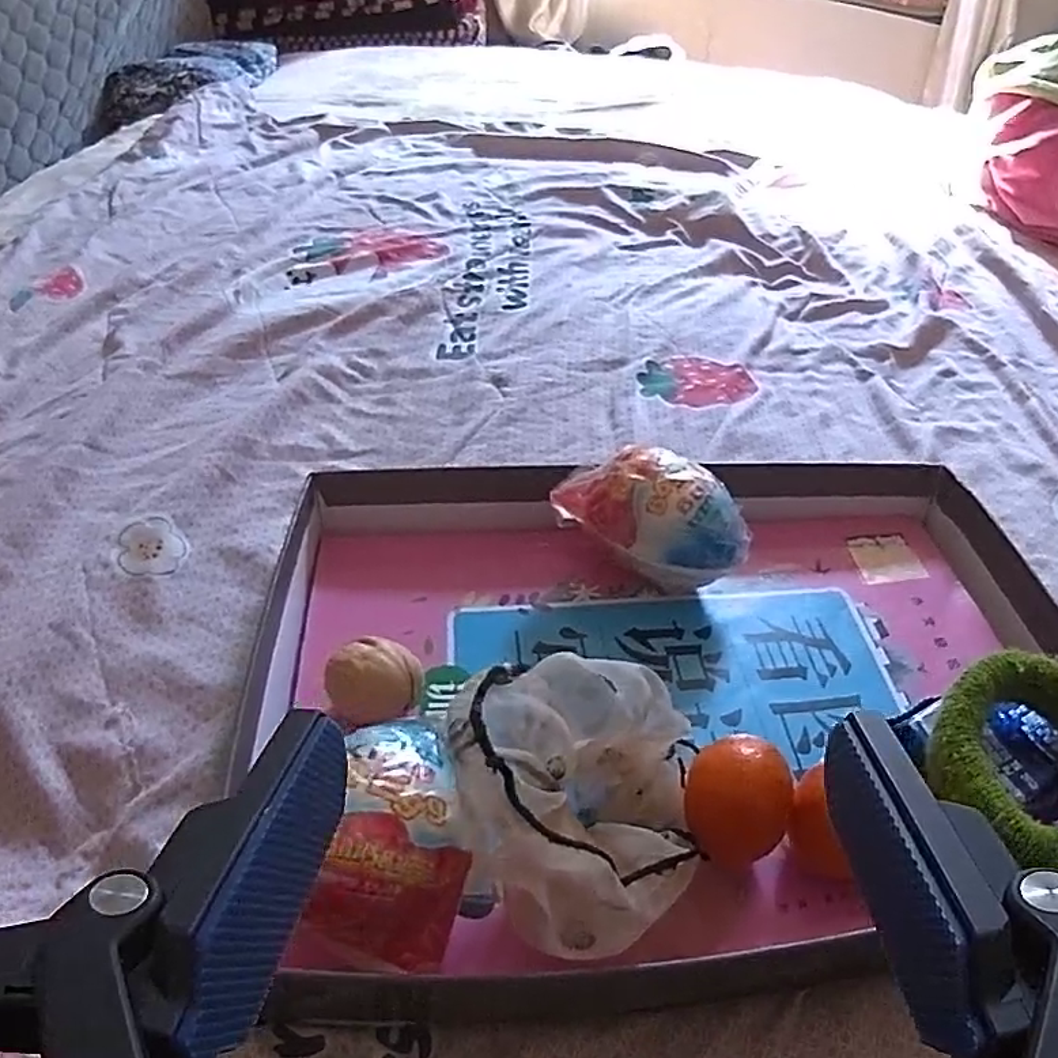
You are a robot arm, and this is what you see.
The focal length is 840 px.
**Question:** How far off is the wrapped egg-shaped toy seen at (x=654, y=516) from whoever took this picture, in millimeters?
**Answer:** Roughly 323 mm

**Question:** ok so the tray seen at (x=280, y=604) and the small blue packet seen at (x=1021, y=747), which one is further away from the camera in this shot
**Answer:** The tray

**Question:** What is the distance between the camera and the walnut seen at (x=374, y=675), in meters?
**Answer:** Roughly 0.27 m

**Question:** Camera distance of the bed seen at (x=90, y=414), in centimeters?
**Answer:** Roughly 40 cm

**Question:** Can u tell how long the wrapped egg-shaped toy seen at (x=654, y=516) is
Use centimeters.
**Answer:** Roughly 7 cm

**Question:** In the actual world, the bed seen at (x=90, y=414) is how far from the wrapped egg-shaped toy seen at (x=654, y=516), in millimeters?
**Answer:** Roughly 314 mm

